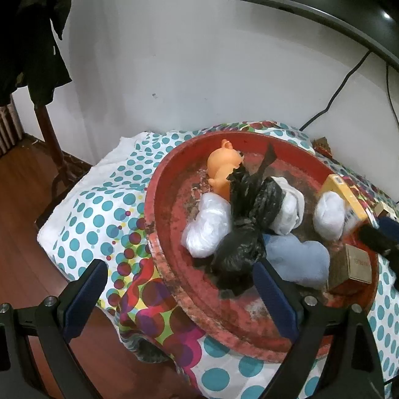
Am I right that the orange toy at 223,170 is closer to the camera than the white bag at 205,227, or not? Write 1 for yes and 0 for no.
0

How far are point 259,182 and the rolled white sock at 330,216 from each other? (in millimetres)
Around 115 millimetres

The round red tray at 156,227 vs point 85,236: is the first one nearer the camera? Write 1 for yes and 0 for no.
1

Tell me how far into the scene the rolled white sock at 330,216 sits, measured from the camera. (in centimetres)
Around 19.1 centimetres

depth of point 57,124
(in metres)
Around 0.913 metres

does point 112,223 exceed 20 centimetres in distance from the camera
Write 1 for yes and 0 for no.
1

